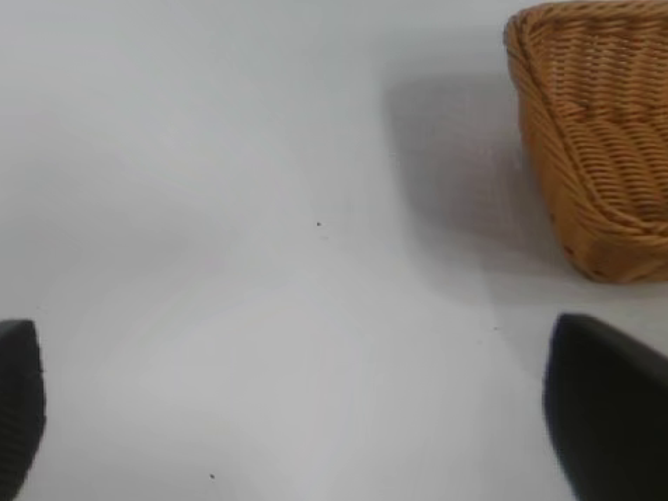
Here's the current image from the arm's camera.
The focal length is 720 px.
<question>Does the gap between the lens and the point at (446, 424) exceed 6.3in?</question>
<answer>yep</answer>
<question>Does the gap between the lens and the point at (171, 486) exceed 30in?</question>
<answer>nope</answer>
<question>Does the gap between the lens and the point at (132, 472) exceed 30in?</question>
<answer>nope</answer>
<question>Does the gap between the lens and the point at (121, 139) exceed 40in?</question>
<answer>nope</answer>
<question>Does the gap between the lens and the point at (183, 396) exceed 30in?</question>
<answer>nope</answer>
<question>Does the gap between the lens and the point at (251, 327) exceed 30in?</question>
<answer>nope</answer>
